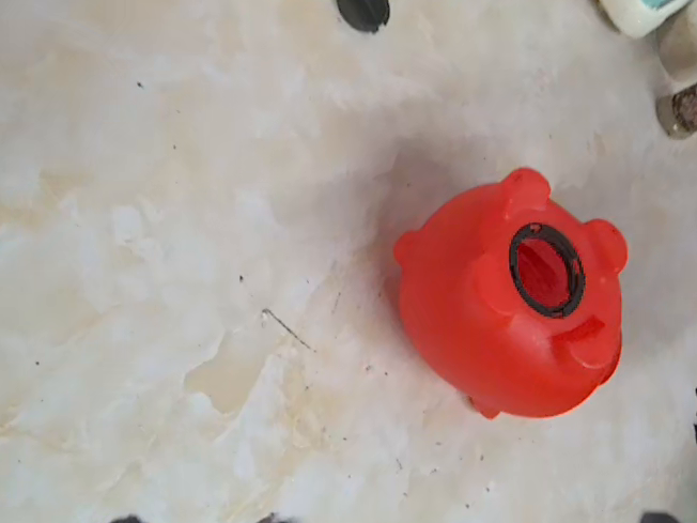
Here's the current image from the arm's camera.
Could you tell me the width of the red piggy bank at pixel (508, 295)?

11.1 centimetres

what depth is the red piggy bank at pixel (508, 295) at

32.6 centimetres

